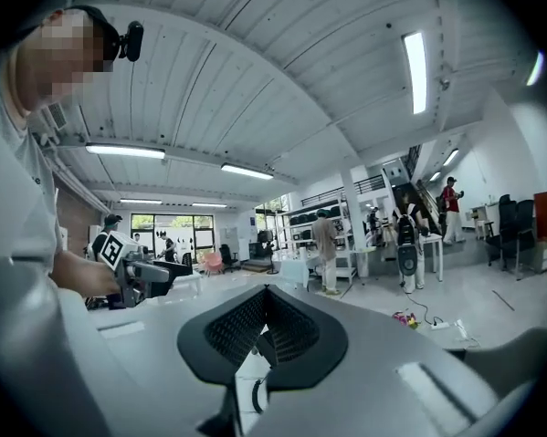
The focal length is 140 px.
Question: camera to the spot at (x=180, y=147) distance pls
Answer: 200.9 centimeters

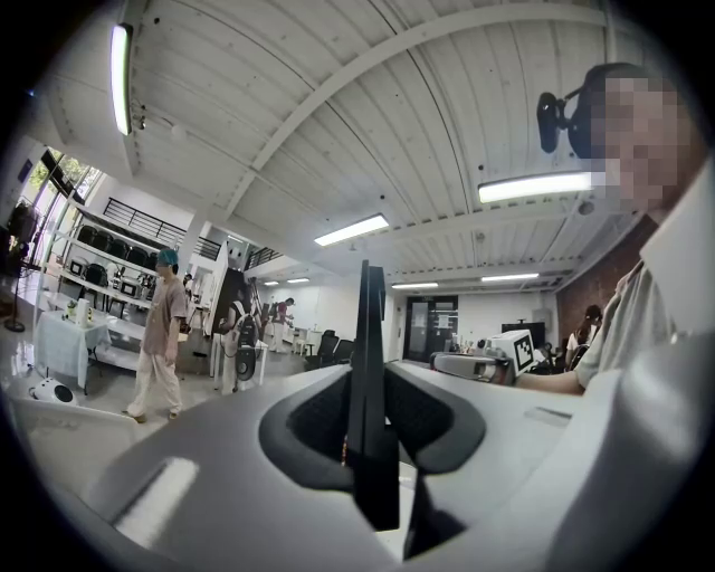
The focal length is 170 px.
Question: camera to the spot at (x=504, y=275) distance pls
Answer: 278.0 centimeters

